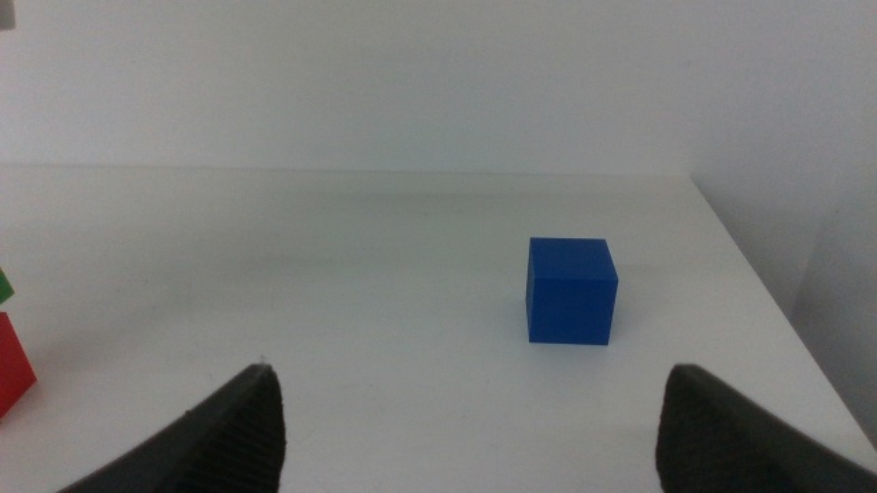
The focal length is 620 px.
Q: Estimate how far the blue cube at (570, 269) sits to the left or right of the gripper tips.
A: right by 7.1 cm
Q: Which side would I find the red cube at (17, 371) on relative to my fingers, left or right?
A: left
Q: how far do the fingers have to go forward to get to the blue cube at (570, 269)
A: 24.3 cm
